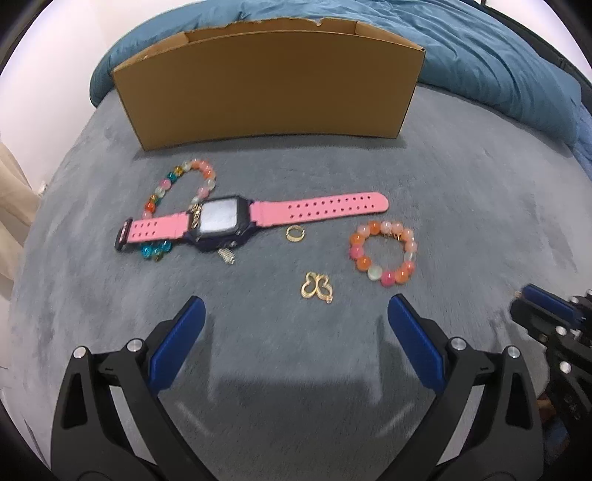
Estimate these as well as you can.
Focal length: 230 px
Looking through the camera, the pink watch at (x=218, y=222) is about fifteen centimetres away.
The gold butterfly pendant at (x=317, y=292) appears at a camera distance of fourteen centimetres.
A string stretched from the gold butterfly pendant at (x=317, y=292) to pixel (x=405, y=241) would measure eight centimetres.
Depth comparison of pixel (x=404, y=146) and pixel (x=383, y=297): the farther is pixel (x=404, y=146).
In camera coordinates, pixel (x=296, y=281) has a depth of fourteen centimetres.
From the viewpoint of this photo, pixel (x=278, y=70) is sixteen centimetres away.
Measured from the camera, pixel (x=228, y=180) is nineteen centimetres away.
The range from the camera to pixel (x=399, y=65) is fifteen centimetres.
